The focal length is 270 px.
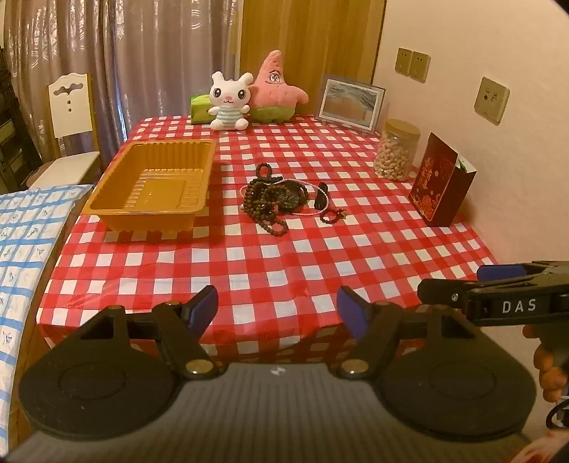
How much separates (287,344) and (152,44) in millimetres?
1786

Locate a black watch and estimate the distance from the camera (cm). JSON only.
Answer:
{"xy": [289, 196], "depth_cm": 49.5}

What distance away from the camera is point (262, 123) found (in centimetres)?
83.9

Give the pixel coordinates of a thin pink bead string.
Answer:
(306, 212)

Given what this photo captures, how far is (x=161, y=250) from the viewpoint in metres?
0.395

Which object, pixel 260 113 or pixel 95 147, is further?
pixel 95 147

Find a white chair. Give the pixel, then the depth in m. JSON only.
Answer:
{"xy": [71, 117], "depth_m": 1.164}

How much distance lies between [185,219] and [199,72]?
4.826 feet

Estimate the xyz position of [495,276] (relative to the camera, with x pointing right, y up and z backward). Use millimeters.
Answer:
(217, -51, -194)

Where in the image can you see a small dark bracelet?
[332,216]

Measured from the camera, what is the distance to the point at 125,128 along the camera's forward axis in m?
1.561

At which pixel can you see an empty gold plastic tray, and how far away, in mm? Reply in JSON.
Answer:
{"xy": [153, 185], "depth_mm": 527}

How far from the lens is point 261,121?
83.9cm

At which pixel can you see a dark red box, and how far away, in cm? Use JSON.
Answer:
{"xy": [441, 185], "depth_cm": 44.2}

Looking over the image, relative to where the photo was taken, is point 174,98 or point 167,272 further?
point 174,98

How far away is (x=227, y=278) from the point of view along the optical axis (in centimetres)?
37.0

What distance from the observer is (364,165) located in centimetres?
67.2

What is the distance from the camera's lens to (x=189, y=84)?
1488 millimetres

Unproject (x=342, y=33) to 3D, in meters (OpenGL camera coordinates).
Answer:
(0.228, 0.678, -0.740)

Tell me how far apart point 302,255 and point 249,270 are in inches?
3.44

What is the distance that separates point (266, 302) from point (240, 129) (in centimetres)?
57.7

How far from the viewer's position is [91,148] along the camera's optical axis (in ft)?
4.955

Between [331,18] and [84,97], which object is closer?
[331,18]
